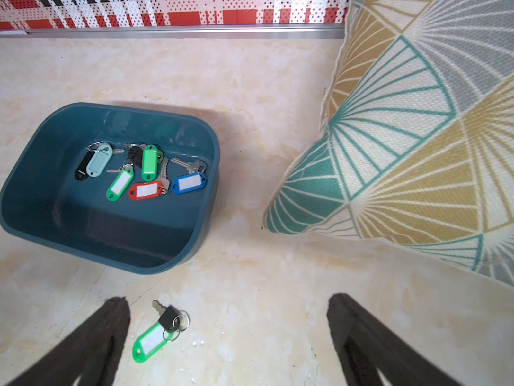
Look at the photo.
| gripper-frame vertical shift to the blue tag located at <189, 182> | Down by 33 mm. |
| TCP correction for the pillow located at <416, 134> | Right by 119 mm / up by 56 mm. |
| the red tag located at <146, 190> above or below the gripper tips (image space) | Above. |
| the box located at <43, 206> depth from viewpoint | 288 mm. |
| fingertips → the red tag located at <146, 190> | 231 mm. |
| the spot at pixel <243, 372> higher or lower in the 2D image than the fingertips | Lower. |
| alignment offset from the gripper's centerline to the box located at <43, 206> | Left by 246 mm / down by 59 mm. |
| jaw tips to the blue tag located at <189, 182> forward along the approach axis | 199 mm. |
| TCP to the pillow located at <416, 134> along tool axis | 74 mm. |
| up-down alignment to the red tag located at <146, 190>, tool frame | Down by 43 mm. |
